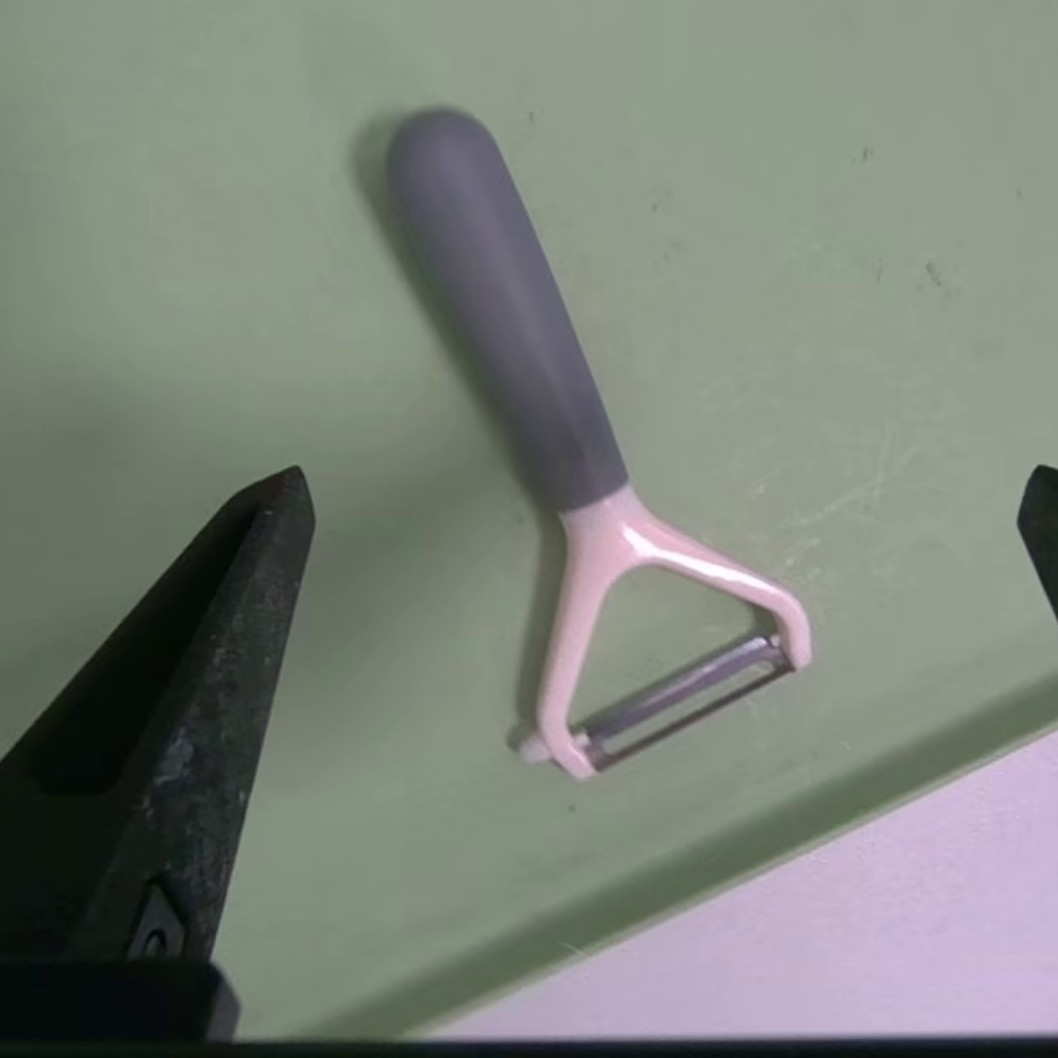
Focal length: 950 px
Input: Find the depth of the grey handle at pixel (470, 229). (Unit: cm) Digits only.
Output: 18.9
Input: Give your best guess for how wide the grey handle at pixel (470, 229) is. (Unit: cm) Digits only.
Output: 2.2
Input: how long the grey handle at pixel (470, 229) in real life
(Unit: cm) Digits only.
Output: 8.7
